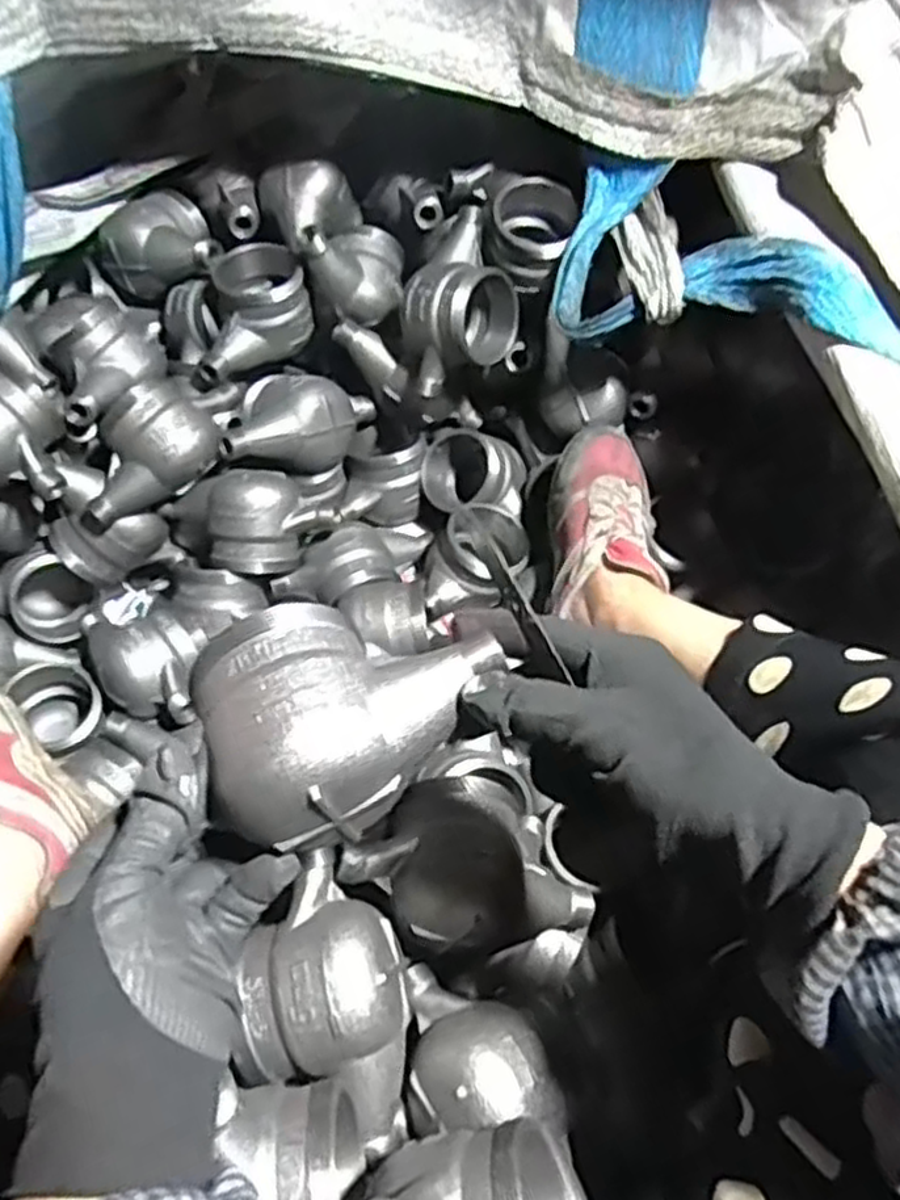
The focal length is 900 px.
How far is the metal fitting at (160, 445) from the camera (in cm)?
78.2
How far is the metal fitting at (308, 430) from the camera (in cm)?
81.6
